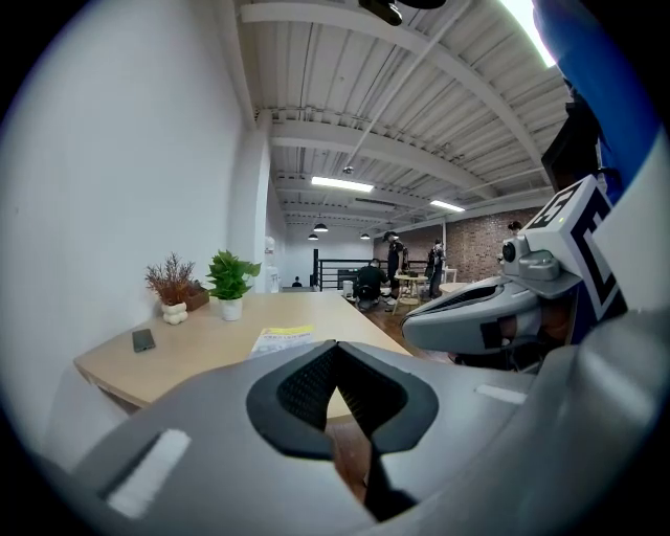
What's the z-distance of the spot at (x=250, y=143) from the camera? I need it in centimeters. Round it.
148
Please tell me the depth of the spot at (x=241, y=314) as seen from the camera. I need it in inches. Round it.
25
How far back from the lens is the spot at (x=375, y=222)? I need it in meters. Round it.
5.38
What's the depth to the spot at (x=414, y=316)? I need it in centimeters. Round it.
12
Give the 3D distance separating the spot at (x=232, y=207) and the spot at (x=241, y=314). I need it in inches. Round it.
53
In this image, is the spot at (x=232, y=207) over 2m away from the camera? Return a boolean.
False
